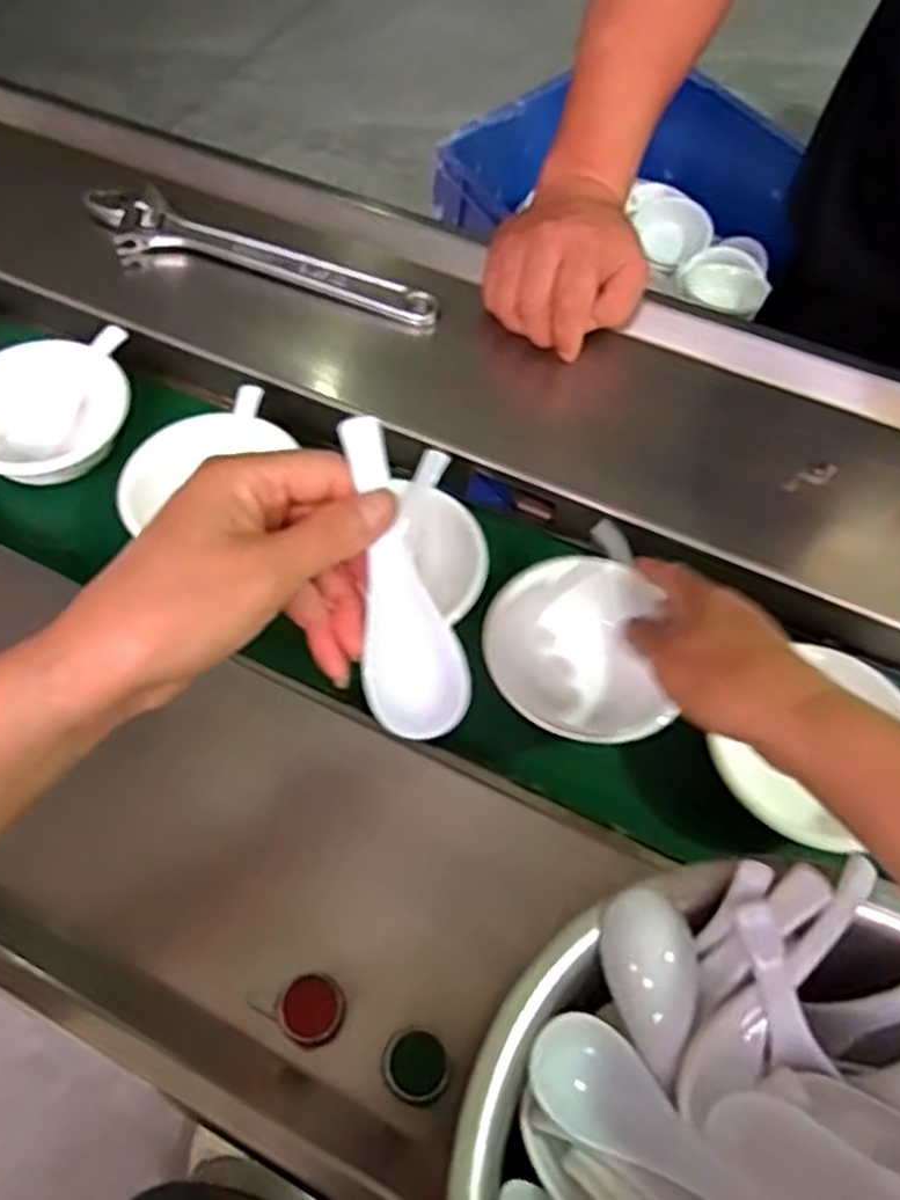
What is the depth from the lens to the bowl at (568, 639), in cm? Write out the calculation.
Edge pixels: (495, 595), (676, 716)
Physical size across the view ≈ 12.5 cm
Apparent size = √((676 − 495)² + (716 − 595)²) = 218 px
Focal length ≈ 880 px
Depth = focal length × physical size / apparent size = 880 × 12.5 / 218 = 50.5 cm
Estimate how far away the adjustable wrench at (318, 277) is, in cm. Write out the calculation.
Edge pixels: (91, 215), (436, 298)
Physical size across the view ≈ 26.3 cm
Apparent size = √((436 − 91)² + (298 − 215)²) = 355 px
Depth = focal length × physical size / apparent size = 880 × 26.3 / 355 = 65.2 cm
